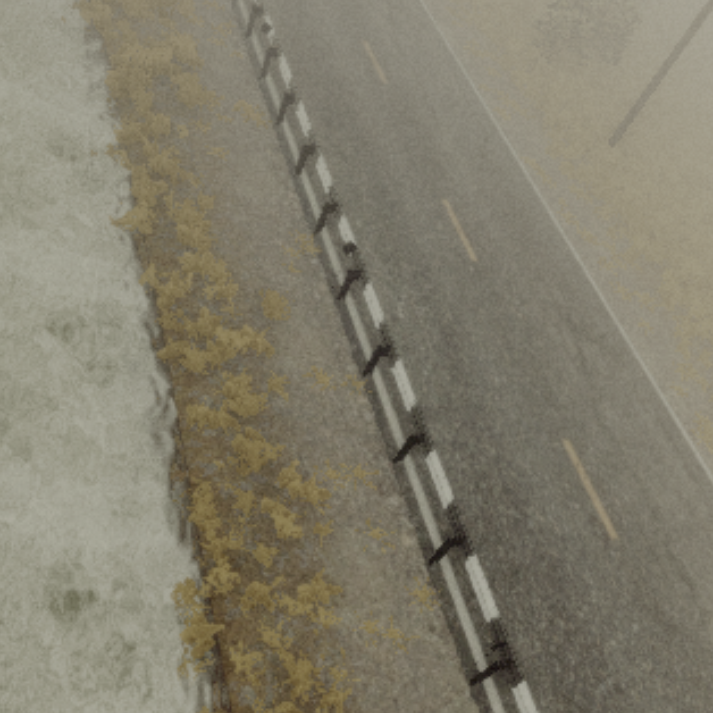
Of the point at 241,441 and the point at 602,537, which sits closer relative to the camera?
the point at 241,441

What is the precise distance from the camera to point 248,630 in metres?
9.86

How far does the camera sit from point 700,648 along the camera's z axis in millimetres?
11909

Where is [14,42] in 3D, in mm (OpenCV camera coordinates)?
(-7965, -7174, 18256)

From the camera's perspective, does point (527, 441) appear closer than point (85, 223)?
Yes

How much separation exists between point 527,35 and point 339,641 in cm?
2588

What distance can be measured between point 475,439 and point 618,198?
1281cm

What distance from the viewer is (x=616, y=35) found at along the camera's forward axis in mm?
29500

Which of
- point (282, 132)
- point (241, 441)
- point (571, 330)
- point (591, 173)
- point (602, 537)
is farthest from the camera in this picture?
point (591, 173)

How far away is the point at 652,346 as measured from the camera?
721 inches

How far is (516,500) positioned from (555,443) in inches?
74.7

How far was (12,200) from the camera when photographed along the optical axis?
48.4 feet

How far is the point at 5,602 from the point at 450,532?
22.2 ft

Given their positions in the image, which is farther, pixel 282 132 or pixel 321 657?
pixel 282 132

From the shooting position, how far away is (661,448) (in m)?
15.3

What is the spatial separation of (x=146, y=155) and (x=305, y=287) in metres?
4.67

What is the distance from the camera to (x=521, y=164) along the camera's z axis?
22.0 m

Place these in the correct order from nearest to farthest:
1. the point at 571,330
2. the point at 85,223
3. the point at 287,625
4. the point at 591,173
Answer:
the point at 287,625 → the point at 85,223 → the point at 571,330 → the point at 591,173

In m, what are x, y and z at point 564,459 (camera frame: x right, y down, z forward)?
(4.06, 2.08, 13.94)

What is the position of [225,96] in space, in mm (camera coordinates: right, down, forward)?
(-3202, -6259, 19045)

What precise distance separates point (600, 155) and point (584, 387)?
11415 mm

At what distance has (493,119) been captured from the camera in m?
23.4

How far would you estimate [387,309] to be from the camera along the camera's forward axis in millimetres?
15281
